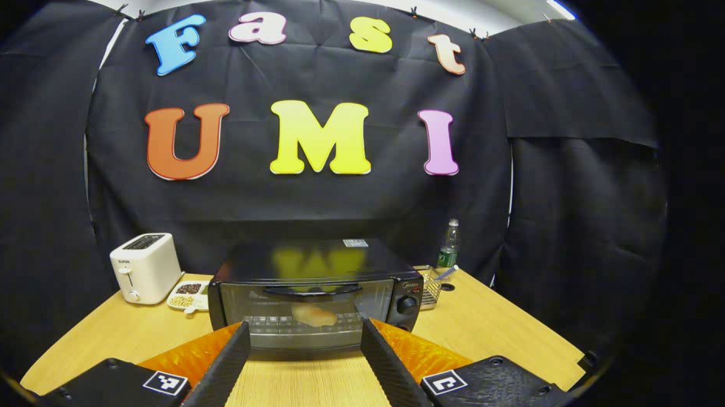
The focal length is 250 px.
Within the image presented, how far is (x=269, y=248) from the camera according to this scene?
1.393 ft

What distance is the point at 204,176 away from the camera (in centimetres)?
61.8

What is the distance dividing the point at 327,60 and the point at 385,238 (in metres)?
0.722

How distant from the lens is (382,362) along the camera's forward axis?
0.327ft

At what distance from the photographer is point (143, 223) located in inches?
21.86

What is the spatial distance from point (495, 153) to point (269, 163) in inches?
34.33

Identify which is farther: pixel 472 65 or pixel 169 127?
pixel 472 65

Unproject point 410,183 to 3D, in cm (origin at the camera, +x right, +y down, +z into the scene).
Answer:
(16.5, -8.0, 83.2)

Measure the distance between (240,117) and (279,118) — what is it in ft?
0.401

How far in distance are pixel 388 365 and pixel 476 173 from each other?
967 mm

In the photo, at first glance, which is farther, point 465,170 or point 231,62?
point 465,170

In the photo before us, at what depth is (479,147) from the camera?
2.981ft

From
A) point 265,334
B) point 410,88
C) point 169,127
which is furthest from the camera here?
point 410,88

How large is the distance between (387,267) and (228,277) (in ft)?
0.763

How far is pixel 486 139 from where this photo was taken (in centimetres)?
90.7

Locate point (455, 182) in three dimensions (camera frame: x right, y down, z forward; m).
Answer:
(0.360, -0.094, 0.895)

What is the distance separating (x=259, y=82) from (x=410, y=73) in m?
0.545

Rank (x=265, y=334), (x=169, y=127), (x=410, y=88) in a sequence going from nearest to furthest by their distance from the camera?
(x=265, y=334), (x=169, y=127), (x=410, y=88)

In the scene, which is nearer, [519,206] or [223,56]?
[223,56]

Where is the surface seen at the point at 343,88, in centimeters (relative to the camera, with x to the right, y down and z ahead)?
(-4.4, -43.8, 74.2)

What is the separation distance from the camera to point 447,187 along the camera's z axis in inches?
34.81

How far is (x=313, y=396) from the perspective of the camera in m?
0.237

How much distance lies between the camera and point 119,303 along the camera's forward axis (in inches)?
12.31
